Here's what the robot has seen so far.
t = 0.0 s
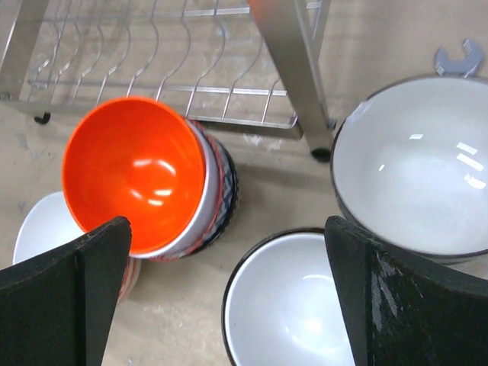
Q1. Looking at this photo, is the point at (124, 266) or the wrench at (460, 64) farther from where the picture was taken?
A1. the wrench at (460, 64)

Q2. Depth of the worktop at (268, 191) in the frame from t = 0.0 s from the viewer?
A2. 31.6 cm

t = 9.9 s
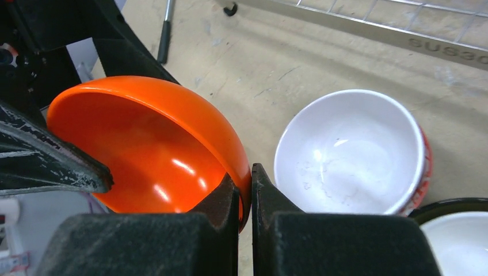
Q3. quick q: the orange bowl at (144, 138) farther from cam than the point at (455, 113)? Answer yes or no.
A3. no

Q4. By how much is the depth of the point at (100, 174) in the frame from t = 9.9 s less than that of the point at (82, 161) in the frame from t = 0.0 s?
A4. 12.7 cm

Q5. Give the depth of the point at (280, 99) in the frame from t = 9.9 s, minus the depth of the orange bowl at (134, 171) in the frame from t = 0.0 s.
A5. 6.2 cm

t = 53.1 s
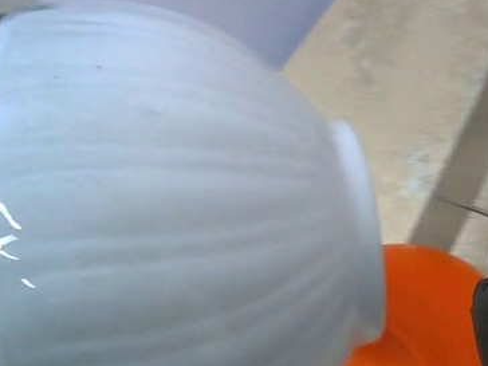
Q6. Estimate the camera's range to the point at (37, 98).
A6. 9.6 cm

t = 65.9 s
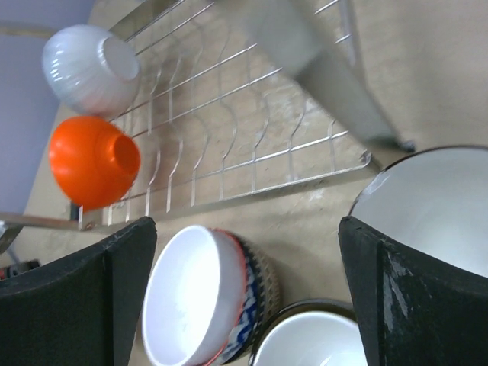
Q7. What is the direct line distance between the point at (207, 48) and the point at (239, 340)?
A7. 36.5 cm

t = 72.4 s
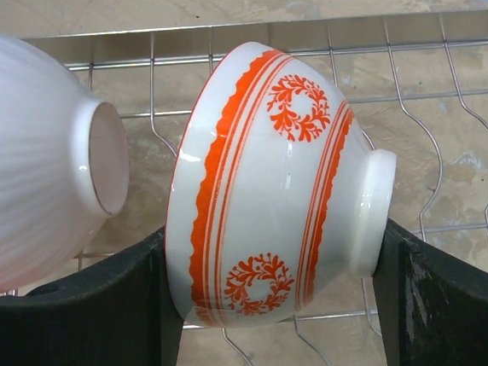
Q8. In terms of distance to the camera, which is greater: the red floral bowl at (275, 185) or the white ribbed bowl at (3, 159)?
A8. the white ribbed bowl

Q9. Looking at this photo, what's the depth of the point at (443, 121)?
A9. 26.3 cm

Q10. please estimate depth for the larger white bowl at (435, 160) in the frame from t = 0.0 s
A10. 21.0 cm

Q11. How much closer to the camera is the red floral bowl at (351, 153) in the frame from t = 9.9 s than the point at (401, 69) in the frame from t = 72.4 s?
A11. 5.3 cm

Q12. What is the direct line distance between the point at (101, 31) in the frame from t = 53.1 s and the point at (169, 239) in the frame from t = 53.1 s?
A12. 4.1 cm

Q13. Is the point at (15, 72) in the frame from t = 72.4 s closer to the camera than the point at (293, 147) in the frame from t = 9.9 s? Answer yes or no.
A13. yes

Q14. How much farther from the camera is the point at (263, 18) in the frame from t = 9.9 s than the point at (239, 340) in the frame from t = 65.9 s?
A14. 11.8 cm

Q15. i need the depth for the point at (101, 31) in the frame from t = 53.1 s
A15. 10.8 cm

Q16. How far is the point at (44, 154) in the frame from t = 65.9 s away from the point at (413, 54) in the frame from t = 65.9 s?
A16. 72.7 cm

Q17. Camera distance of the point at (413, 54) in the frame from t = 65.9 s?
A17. 28.2 cm

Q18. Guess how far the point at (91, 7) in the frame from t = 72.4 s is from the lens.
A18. 31.9 cm

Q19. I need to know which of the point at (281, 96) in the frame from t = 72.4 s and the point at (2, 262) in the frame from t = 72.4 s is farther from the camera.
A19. the point at (2, 262) in the frame from t = 72.4 s

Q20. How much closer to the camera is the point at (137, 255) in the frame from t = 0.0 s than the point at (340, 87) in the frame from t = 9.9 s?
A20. 5.7 cm

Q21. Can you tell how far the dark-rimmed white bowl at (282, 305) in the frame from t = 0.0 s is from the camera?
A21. 25.0 cm

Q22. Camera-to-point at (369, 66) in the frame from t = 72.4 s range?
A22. 28.1 cm

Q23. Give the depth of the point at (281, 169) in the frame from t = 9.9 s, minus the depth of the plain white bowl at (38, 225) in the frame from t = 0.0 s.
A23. -7.5 cm

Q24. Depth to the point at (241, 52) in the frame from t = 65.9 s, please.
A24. 40.5 cm

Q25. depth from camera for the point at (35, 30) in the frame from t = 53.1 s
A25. 10.7 cm

